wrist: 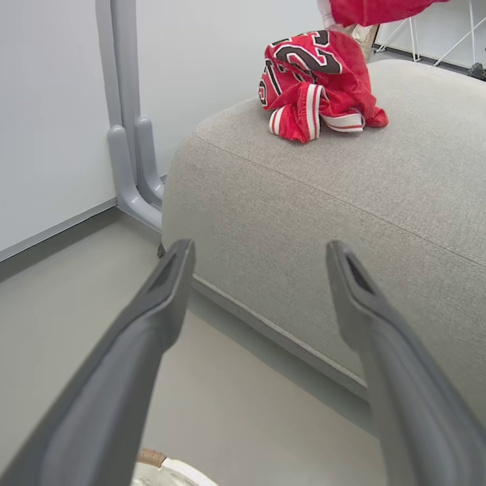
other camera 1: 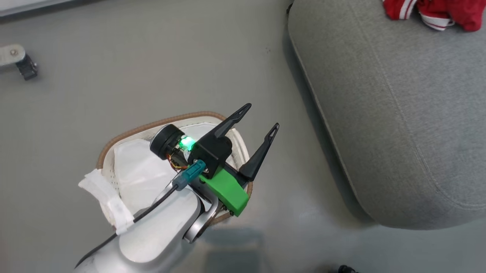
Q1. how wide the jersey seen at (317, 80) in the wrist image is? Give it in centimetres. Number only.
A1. 15.5

